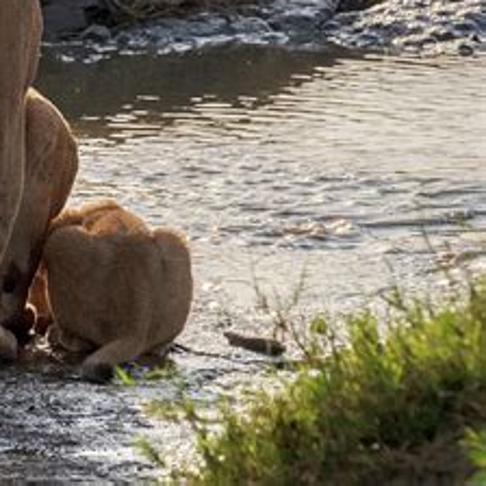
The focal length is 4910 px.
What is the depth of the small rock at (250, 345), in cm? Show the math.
Edges: (224, 337), (285, 348)
True size ≈ 17.7 cm
Size in pixels = √((285 − 224)² + (348 − 337)²) = 62 px
Distance = focal length × true size ÷ size in pixels = 4910 × 17.7 ÷ 62 = 1401.7 cm
